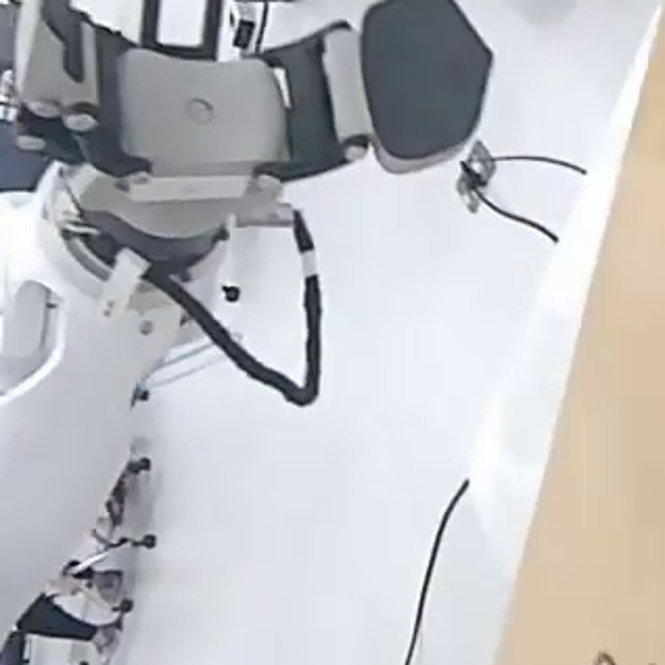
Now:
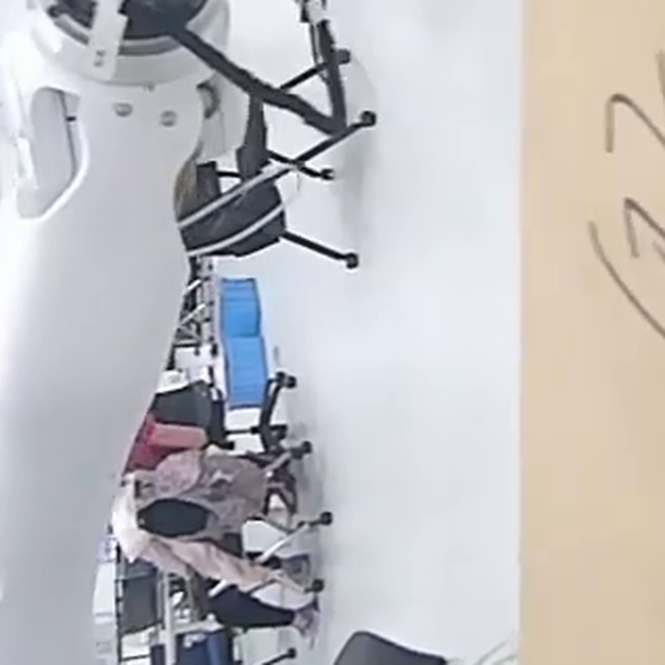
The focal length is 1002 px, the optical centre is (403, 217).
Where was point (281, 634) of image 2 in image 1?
[71, 641]
